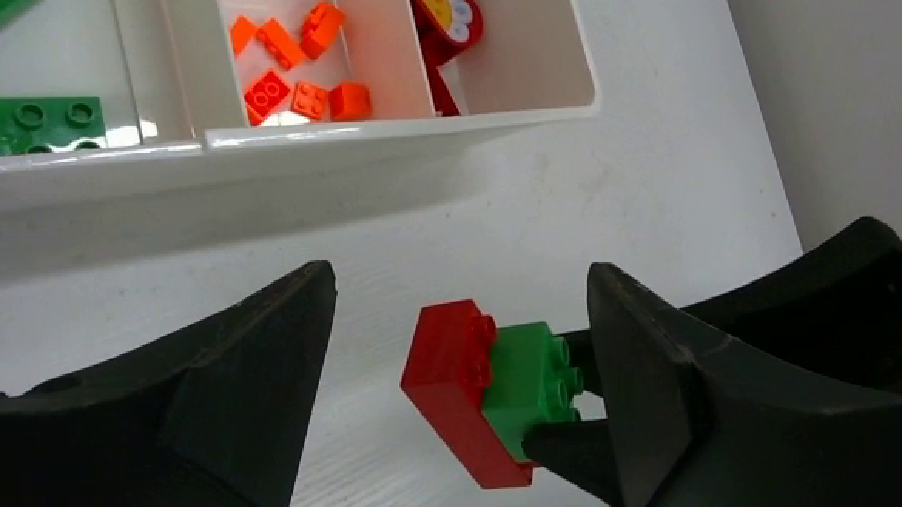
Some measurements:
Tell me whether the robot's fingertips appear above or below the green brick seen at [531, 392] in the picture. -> Above.
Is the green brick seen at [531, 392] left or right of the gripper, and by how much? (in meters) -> Right 0.018 m.
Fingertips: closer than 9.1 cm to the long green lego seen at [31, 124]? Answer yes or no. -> No.
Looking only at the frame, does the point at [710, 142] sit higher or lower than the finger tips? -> Higher.
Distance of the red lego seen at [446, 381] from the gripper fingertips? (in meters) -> About 0.043 m.
